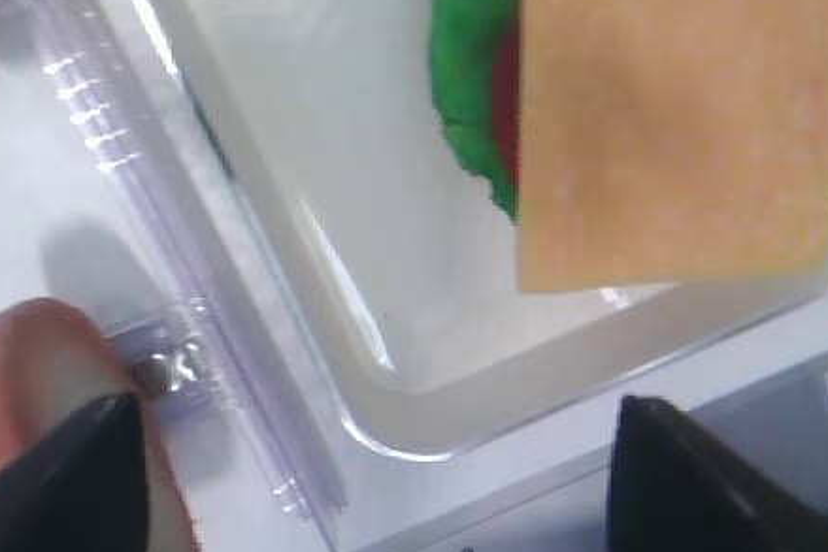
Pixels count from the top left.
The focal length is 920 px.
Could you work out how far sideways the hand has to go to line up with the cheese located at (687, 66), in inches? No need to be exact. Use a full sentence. For the fingers to line up with the cheese located at (687, 66), the hand should shift 3 in to the right.
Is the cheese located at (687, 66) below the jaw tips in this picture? No.
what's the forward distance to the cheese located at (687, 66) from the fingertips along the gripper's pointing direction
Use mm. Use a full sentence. The along-axis distance from the fingertips to the cheese located at (687, 66) works out to 120 mm.
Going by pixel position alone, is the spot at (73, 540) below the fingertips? Yes.
